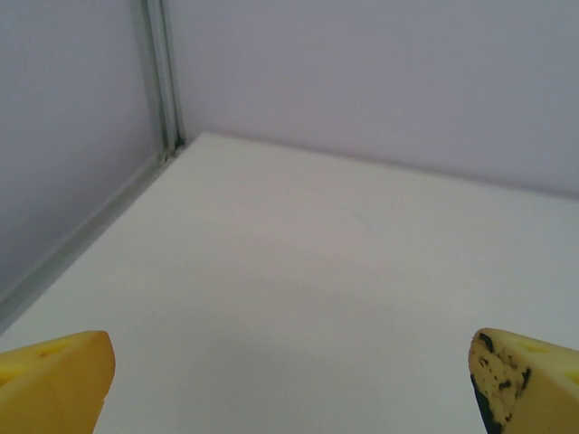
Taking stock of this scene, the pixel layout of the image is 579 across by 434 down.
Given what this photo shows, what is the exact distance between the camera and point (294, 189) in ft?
1.419

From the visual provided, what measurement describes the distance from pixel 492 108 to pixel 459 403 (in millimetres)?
327

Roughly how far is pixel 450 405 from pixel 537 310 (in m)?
0.137

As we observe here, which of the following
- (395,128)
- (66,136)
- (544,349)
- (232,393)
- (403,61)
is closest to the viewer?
(544,349)

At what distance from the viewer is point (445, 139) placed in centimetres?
44.5

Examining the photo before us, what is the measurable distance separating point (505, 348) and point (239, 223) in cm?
31.5

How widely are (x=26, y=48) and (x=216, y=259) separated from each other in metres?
0.249

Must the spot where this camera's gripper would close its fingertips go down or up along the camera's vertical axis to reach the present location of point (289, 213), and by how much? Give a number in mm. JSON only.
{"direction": "up", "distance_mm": 38}

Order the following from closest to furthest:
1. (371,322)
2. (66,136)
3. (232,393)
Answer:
(232,393), (371,322), (66,136)

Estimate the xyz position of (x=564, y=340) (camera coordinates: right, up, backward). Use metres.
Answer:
(0.227, -0.101, -0.287)

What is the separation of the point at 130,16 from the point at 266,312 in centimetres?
39.2

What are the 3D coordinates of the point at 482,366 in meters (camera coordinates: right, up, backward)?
(0.049, -0.037, -0.087)

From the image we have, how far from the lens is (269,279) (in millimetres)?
320

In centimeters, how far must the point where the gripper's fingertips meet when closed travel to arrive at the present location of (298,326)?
19.8

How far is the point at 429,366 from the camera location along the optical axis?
0.263 metres

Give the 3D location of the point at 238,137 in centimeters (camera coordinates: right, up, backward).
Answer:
(-7.0, 11.7, -52.3)

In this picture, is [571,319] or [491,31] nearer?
[571,319]

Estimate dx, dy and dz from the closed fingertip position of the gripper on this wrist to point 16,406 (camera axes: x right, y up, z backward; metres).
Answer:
(-0.051, 0.000, 0.029)

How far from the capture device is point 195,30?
0.449m

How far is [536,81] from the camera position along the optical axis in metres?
0.380

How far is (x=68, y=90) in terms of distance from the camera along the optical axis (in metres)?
0.355

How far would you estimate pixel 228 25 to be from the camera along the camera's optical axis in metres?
0.436

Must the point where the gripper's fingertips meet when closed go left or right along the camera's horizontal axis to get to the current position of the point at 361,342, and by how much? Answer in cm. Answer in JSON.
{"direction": "right", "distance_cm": 5.7}

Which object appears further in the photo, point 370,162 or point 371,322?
point 370,162

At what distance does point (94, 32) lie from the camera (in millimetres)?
379

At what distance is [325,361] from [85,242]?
0.945 ft

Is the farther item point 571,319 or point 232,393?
point 571,319
